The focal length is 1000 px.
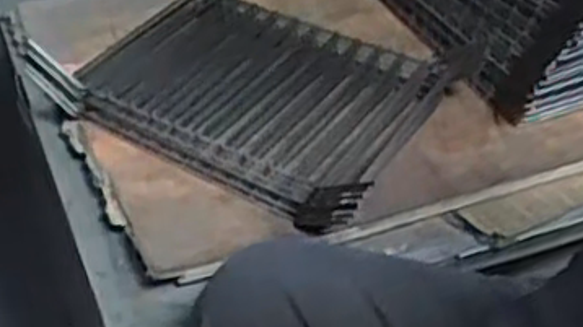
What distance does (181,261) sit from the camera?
2.243ft

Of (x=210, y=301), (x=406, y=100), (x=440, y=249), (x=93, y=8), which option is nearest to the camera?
(x=210, y=301)

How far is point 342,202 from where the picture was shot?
68.4cm

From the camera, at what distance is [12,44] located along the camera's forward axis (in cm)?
89.5

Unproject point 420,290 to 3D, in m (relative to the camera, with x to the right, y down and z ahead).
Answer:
(0.074, 0.072, 0.588)

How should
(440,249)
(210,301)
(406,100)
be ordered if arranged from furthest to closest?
(406,100)
(440,249)
(210,301)

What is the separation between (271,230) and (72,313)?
0.42 metres

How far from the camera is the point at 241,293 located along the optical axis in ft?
1.87

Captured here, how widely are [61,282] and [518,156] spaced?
50.7 cm

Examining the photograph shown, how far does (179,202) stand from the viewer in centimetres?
72.4

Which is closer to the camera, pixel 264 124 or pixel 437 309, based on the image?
pixel 437 309

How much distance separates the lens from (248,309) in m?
0.56

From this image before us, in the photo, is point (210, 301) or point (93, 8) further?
point (93, 8)

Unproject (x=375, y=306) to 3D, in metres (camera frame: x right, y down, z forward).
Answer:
(0.047, 0.081, 0.578)

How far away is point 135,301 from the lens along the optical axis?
674 millimetres

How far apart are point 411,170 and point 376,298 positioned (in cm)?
21.9

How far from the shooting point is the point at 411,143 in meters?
0.80

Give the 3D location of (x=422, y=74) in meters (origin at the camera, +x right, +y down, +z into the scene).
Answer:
(0.109, -0.074, 0.835)

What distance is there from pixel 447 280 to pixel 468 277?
0.01 meters

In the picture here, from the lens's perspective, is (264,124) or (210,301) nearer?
(210,301)

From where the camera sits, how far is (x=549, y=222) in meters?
0.76

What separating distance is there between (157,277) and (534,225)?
0.926 ft

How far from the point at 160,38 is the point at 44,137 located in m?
0.13
